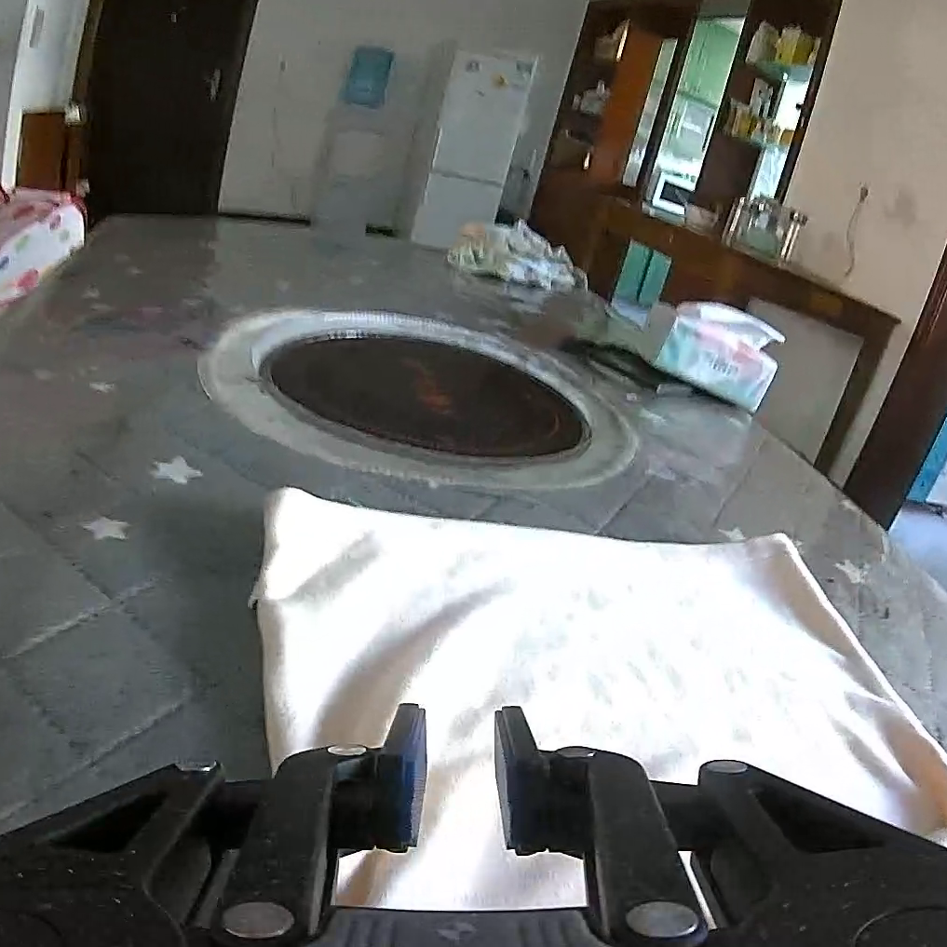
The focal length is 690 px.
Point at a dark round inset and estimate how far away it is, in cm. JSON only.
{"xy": [437, 397], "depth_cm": 47.7}
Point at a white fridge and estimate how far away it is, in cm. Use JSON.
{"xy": [473, 119], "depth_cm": 342.1}
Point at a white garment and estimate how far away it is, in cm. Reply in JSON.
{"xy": [675, 657], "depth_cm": 27.6}
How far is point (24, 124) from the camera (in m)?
2.53
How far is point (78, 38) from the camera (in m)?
2.76
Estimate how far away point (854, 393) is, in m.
2.03
